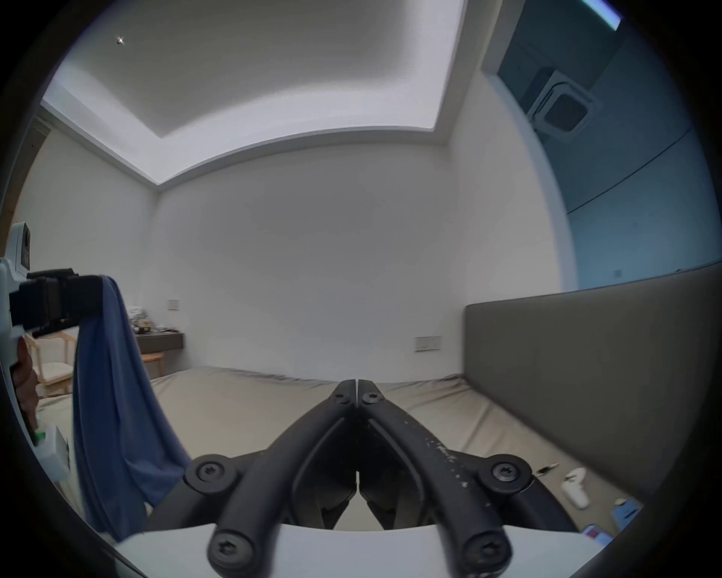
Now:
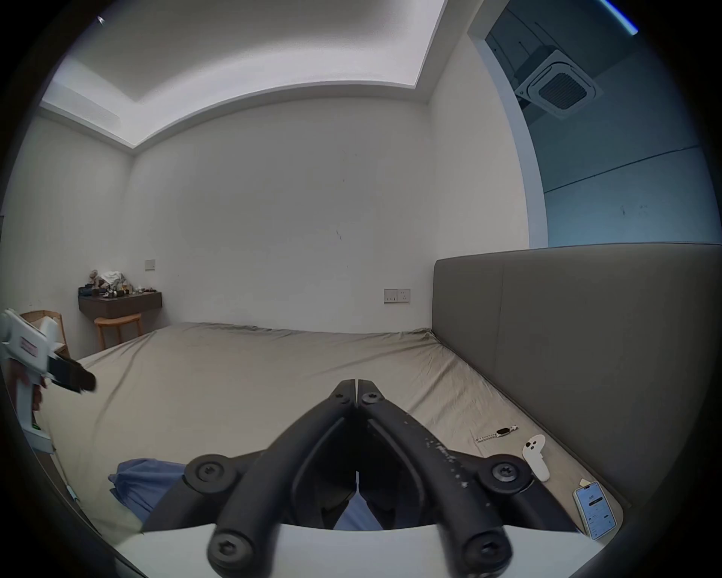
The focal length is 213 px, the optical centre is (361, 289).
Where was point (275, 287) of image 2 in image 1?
[303, 337]
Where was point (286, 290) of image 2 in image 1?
[315, 340]
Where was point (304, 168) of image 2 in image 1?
[330, 218]
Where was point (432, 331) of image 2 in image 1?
[464, 377]
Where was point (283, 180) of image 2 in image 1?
[310, 229]
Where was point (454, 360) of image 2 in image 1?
[489, 405]
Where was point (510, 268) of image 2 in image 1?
[544, 313]
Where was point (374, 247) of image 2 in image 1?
[403, 295]
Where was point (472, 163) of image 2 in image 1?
[496, 207]
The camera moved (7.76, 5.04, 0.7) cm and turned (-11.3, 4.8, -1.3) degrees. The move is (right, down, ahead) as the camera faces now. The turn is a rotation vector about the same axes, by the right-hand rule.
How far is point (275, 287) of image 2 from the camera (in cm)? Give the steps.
Match in image 1: (303, 337)
Lens distortion: small
Corrected for the turn = (303, 337) rotated by (11.3, -4.8, 1.3) degrees = (284, 293)
Disparity in x = 284 - 275 = 9 px, too small to triangulate
Estimated depth ~ 139.4 cm
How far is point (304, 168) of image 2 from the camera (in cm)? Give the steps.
Match in image 1: (330, 218)
Lens distortion: too large to triangulate
Estimated depth ~ 133.2 cm
